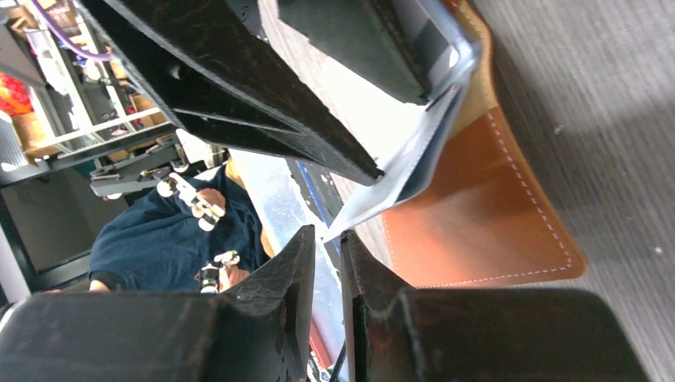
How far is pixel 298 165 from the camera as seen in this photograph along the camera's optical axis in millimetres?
373

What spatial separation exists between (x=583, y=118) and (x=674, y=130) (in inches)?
0.83

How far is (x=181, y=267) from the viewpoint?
3.441ft

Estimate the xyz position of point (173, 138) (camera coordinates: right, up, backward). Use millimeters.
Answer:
(-486, 172, -1046)

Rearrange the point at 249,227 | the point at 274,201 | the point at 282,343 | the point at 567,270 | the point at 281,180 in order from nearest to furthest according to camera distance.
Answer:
the point at 282,343
the point at 567,270
the point at 281,180
the point at 274,201
the point at 249,227

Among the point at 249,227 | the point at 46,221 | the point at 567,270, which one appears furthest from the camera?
the point at 46,221

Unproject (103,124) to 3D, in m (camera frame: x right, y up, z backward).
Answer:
(-2.216, 0.684, -3.292)

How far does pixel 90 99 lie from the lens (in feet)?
10.99

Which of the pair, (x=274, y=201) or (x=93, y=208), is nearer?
(x=274, y=201)

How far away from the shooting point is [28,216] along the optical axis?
342.0cm

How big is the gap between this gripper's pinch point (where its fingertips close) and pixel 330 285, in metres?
0.34

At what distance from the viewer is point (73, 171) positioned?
3680 millimetres

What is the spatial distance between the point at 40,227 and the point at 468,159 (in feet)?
14.81

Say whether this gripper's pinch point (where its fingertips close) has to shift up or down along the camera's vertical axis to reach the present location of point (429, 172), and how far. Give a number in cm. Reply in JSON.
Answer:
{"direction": "up", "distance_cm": 2.5}

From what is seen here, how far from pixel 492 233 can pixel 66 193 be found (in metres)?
4.54

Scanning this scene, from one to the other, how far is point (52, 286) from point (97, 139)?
5.026 ft

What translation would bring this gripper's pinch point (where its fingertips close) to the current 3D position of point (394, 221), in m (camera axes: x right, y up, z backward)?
(0.033, 0.005, -0.021)

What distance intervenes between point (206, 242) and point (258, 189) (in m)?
0.49

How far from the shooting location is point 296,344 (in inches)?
3.21

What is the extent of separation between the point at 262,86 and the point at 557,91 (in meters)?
0.09

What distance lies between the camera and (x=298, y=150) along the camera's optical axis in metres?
0.14

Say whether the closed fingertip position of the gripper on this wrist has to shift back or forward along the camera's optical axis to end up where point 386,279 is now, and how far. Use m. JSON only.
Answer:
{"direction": "back", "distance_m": 0.060}

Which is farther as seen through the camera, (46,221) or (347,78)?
(46,221)

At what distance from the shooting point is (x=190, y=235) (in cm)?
107.7

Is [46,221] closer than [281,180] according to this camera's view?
No

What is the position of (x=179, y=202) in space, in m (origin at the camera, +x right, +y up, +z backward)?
(-0.493, -0.023, -1.100)

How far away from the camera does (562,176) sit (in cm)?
11.6
